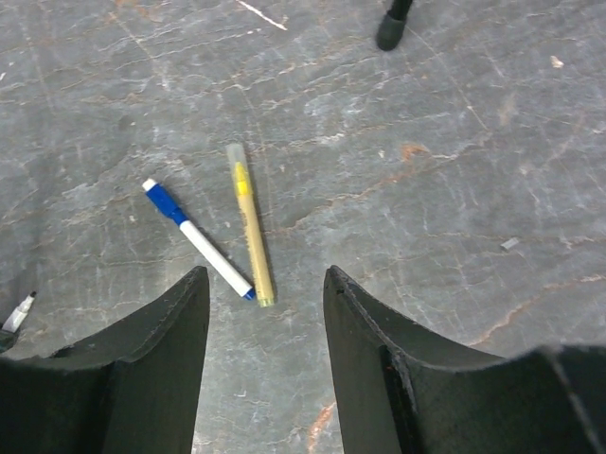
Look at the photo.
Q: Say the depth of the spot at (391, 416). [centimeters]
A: It's roughly 6.6 cm from the lens.
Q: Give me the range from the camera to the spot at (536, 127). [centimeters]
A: That's 30.5 cm.
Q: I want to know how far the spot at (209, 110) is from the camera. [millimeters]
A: Roughly 307 mm from the viewpoint.
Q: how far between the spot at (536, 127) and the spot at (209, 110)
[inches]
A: Just about 9.4 in.
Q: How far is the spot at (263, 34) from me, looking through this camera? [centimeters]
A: Looks like 31.4 cm.
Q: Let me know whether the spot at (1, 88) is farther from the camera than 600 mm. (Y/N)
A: N
